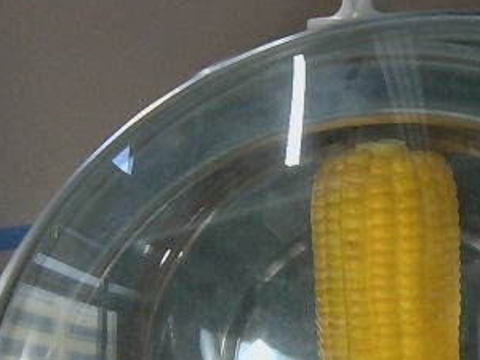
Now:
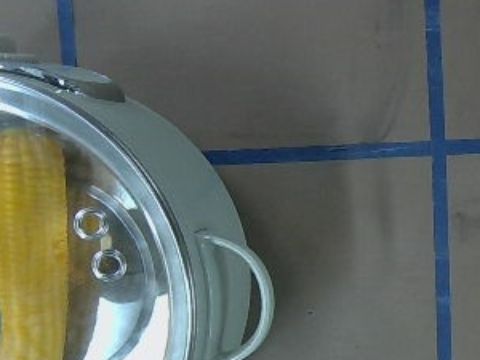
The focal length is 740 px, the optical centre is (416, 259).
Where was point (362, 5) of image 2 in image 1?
out of view
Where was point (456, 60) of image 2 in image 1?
out of view
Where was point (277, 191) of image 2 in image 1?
out of view
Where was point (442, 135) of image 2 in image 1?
out of view
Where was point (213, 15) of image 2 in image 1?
out of view
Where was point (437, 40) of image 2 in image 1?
out of view
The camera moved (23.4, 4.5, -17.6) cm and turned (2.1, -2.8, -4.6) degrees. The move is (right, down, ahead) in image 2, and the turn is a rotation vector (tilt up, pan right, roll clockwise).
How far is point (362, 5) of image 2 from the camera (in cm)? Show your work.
Match in image 1: out of view, so can't triangulate
Depth ≈ 48.6 cm
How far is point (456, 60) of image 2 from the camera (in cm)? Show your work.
Match in image 1: out of view, so can't triangulate
Depth ≈ 49.0 cm
